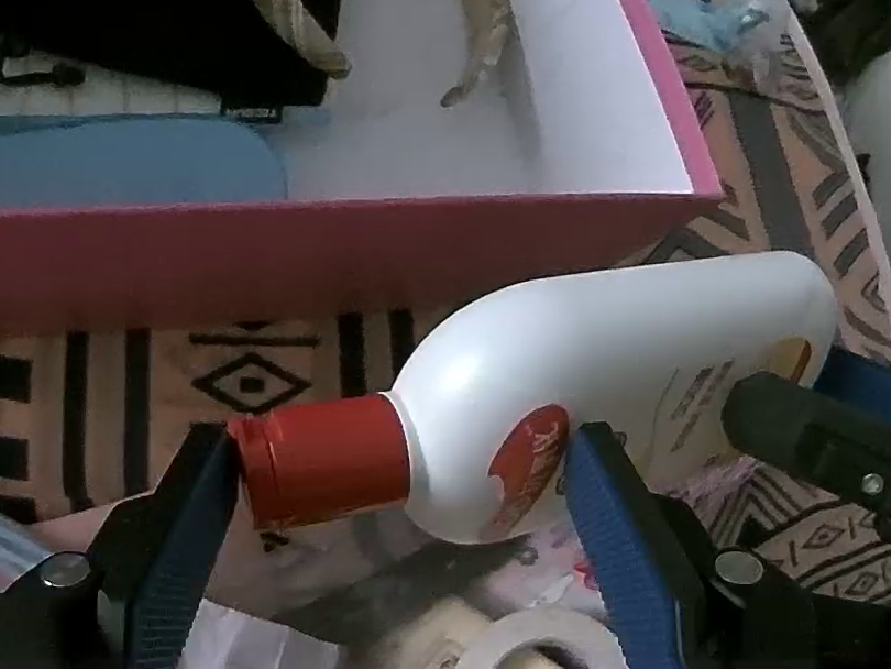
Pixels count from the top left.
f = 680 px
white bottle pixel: x=623, y=359
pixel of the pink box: x=238, y=260
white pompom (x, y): No white pompom visible.
